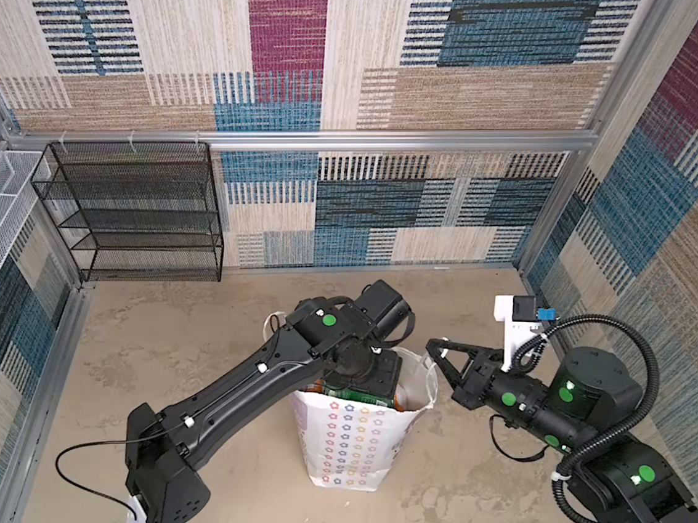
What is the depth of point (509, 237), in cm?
123.3
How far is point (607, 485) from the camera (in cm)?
45.9
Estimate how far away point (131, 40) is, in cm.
82.8
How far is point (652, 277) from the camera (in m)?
0.848
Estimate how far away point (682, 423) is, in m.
0.789
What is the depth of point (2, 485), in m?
0.928
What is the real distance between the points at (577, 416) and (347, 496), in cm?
48.5
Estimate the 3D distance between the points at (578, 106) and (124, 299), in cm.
110.0
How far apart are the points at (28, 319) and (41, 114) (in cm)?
43.3
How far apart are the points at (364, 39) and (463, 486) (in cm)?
84.0
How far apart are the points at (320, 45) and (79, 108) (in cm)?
48.1
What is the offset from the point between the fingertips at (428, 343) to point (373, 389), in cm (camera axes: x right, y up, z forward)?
-6.8, -6.7, 3.2
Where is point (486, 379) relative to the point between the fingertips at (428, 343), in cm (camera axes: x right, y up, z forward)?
3.7, -3.5, -9.9
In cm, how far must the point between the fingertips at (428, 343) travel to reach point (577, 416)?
20.0
